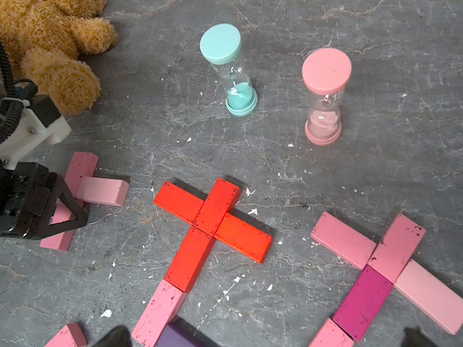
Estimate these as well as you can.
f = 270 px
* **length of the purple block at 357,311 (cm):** 6.0
